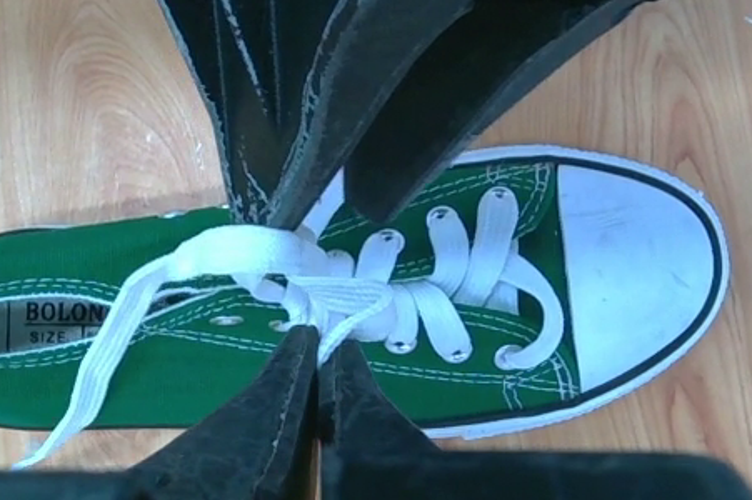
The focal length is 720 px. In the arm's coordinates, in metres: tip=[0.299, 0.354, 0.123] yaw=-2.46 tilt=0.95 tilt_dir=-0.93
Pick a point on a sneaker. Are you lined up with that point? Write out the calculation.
Sneaker: pixel (532, 292)
Where the gripper would land, going straight down: (321, 331)
Offset right in the image: about 0.061 m
Offset up in the image: about 0.012 m
Image right, in the arm's axes = (cos(yaw), sin(yaw)) = (cos(-2.46), sin(-2.46)) = (-0.777, -0.630)
Image up, in the arm's axes = (-sin(yaw), cos(yaw)) = (0.630, -0.777)
Move = offset right * image right + offset up * image up = 0.061 * (-0.777, -0.630) + 0.012 * (0.630, -0.777) = (-0.040, -0.048) m
Goal = tip + move = (0.299, 0.354) + (-0.040, -0.048) = (0.259, 0.306) m
Distance to move = sqrt((-0.040)^2 + (-0.048)^2) = 0.062 m
Lined up (within 0.02 m)? 0.062 >= 0.02, so no
